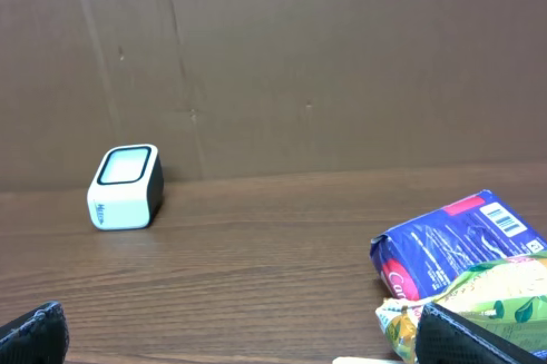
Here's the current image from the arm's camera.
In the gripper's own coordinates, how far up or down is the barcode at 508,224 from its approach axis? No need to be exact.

Down 8 centimetres.

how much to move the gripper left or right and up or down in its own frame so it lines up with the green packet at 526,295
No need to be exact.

Right 18 centimetres, then down 8 centimetres.

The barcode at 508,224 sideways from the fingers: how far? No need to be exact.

Right 22 centimetres.

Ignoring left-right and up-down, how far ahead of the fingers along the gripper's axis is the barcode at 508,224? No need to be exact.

19 centimetres.

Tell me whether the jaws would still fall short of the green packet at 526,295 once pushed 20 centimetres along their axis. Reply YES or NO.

NO.

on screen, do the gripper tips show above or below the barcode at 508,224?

Below.

